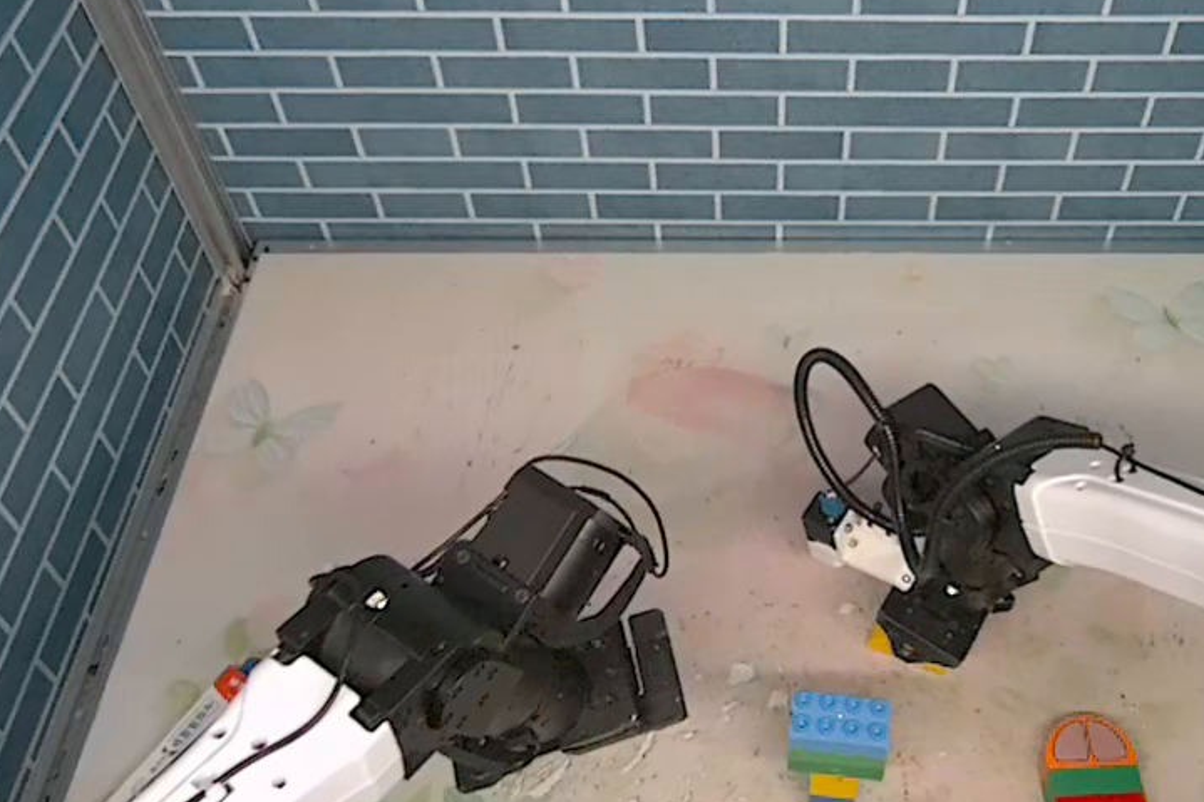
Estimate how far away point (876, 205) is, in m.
1.23
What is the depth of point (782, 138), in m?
1.16
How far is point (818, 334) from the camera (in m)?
1.18
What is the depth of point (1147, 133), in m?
1.17
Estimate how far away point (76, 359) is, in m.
1.00
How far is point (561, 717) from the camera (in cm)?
65.2
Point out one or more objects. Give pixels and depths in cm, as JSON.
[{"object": "orange round lego piece", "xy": [1077, 740], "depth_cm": 88.6}, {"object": "long green lego brick", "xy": [1062, 786], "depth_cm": 89.4}]
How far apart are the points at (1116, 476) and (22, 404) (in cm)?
79.7
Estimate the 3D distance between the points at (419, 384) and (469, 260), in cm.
15.9
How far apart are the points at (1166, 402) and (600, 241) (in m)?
0.58
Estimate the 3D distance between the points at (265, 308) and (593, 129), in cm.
36.8
